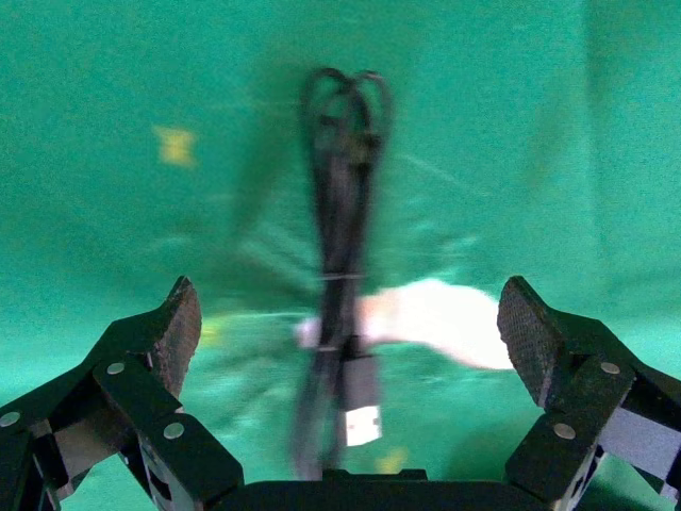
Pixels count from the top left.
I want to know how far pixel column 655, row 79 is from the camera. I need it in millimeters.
From the viewpoint of this photo, pixel column 655, row 79 is 197 mm away.
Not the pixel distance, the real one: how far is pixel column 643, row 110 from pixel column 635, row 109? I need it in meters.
In the real scene, pixel column 643, row 110 and pixel column 635, row 109 are separated by 0.003 m, point to point.
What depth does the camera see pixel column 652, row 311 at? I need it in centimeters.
The camera sees pixel column 652, row 311 at a depth of 20.2 cm.
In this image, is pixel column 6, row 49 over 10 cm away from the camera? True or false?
true
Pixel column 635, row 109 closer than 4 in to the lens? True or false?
false
